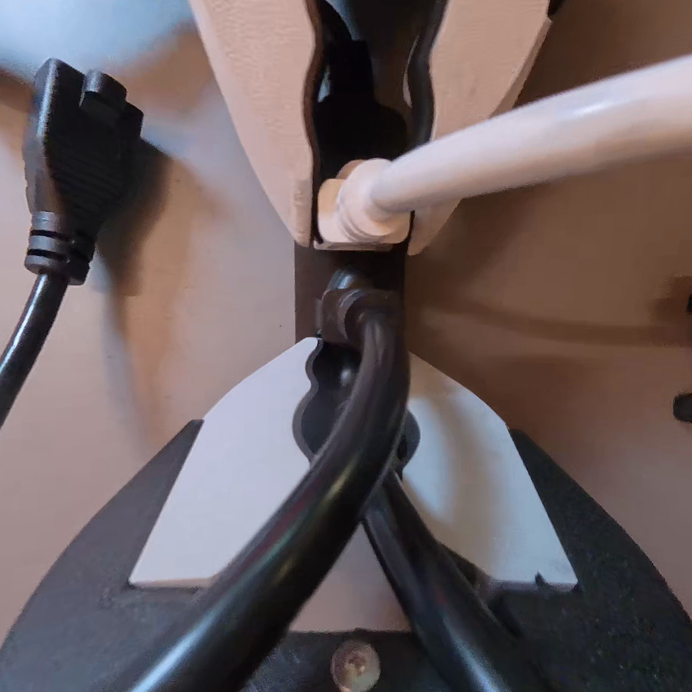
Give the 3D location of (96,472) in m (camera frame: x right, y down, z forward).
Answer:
(-0.098, 0.052, 0.164)

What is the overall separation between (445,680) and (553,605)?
0.072 feet

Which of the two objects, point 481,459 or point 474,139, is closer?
point 474,139

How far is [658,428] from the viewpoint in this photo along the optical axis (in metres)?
0.185

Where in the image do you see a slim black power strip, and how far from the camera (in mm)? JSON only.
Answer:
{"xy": [308, 284], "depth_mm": 138}

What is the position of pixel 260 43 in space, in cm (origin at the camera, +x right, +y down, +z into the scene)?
(-1.6, -5.9, 8.9)

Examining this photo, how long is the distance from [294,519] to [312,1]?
95 mm

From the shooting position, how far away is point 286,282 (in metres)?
0.171

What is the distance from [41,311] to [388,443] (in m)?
0.127

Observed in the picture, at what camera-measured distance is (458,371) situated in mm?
177

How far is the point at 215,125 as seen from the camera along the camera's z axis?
0.552 ft

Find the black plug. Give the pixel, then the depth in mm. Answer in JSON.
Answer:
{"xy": [346, 303], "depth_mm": 109}

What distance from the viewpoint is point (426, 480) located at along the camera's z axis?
0.078 meters

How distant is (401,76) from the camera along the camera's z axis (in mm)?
174

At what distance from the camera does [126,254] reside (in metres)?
0.165

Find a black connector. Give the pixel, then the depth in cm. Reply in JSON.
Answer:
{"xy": [79, 167], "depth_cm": 14.2}

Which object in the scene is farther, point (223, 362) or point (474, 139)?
point (223, 362)

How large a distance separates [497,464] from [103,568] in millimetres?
72

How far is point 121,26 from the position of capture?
0.165m

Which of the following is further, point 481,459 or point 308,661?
point 481,459
